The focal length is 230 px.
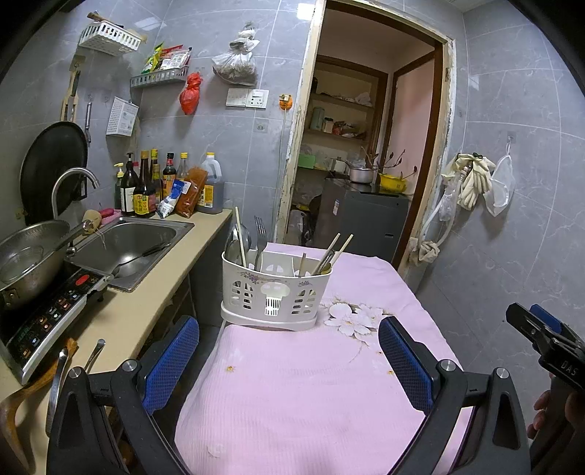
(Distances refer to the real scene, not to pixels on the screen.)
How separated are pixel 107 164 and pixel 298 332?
37.44 inches

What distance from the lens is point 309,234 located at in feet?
6.579

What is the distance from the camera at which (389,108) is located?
164.1cm

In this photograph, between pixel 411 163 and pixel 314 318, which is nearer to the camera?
pixel 314 318

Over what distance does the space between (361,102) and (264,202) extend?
66.44 inches

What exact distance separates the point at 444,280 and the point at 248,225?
1001 millimetres

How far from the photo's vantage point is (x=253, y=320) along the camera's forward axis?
1.278 feet

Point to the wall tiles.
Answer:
(512, 154)

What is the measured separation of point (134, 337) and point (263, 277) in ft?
0.830

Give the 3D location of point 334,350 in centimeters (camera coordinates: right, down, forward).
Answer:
(8.2, 17.2, 37.6)

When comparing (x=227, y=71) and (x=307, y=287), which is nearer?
(x=307, y=287)

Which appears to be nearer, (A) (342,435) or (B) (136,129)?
(A) (342,435)

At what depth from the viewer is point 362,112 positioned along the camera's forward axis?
6.197 feet

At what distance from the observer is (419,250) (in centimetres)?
96.3

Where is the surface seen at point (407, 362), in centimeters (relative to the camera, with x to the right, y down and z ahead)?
(4.8, 4.3, 7.4)

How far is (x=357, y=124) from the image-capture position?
1.928 meters

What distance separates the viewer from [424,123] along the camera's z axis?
1.154 metres

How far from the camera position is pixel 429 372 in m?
0.061
